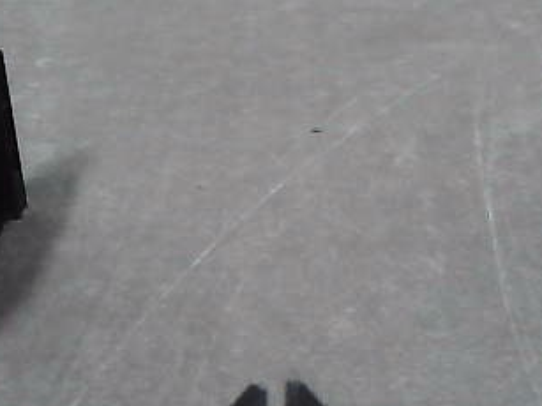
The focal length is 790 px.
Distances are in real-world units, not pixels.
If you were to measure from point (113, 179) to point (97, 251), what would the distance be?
0.201 ft

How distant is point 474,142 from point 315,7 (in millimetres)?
237

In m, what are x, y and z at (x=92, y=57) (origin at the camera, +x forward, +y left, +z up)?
(0.529, 0.118, 0.096)

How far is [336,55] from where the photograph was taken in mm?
551

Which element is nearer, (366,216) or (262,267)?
(262,267)

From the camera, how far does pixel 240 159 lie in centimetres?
42.3

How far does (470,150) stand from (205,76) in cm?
17.5

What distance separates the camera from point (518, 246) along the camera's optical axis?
0.366 meters

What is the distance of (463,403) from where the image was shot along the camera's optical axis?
28.1cm

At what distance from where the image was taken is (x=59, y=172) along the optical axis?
405 mm

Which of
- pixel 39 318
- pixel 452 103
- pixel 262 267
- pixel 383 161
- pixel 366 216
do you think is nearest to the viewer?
pixel 39 318

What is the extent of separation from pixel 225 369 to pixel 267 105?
225 millimetres

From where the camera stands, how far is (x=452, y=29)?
608 mm

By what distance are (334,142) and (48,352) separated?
0.688 feet

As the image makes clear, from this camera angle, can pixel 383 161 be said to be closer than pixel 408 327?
No

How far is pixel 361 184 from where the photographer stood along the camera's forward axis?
0.407 meters

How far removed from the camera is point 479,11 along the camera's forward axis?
0.648 m

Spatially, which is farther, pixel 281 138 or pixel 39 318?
pixel 281 138

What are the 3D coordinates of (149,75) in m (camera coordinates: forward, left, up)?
(0.511, 0.078, 0.082)

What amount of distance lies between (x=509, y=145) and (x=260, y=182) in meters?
0.149

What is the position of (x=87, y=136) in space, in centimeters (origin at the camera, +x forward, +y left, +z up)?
(43.7, 10.1, 3.6)

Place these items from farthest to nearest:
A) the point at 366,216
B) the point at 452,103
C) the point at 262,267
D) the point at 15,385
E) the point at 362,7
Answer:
1. the point at 362,7
2. the point at 452,103
3. the point at 366,216
4. the point at 262,267
5. the point at 15,385

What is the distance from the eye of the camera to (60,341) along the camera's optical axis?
0.983 feet
